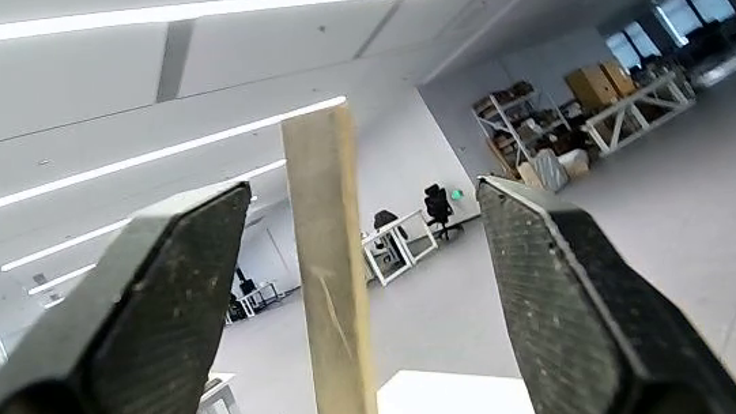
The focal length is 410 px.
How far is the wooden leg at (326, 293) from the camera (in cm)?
9.8
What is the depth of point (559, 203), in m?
0.073
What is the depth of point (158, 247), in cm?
6.4
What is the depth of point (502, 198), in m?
0.089
